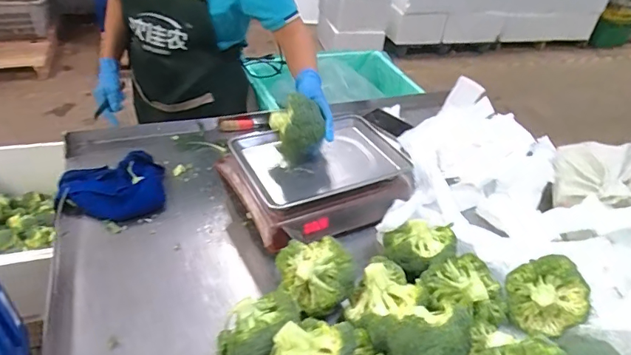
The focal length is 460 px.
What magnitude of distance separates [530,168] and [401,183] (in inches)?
13.39

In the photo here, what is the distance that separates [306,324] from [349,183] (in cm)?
35.0

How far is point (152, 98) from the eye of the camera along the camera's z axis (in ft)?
4.30

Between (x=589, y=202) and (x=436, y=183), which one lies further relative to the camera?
(x=436, y=183)

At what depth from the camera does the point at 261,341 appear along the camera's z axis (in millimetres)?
606

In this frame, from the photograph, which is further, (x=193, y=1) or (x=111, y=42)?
(x=111, y=42)

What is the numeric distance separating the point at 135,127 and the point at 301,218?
0.57m

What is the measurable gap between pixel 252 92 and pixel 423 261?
0.96 m

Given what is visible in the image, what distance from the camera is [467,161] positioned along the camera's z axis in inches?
42.79

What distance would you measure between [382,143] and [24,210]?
1329 mm

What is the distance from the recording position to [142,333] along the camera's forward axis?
0.74 meters

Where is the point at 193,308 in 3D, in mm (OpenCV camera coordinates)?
(-207, 222, 776)

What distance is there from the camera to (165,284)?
0.82 m

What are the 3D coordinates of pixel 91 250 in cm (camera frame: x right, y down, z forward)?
(-42.5, 13.8, 87.0)

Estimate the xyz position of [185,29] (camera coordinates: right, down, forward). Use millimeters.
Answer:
(-333, -379, 1170)

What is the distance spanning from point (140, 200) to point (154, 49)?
479 mm

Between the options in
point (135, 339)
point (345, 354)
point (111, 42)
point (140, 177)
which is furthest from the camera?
point (111, 42)

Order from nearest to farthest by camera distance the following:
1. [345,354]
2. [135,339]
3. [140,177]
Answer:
[345,354], [135,339], [140,177]

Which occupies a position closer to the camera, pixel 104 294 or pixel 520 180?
pixel 104 294

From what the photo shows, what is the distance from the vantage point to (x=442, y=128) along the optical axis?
1197 mm

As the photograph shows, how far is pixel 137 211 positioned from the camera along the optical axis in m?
0.94

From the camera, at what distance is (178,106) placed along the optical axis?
4.229 feet

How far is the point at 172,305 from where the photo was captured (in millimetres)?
780
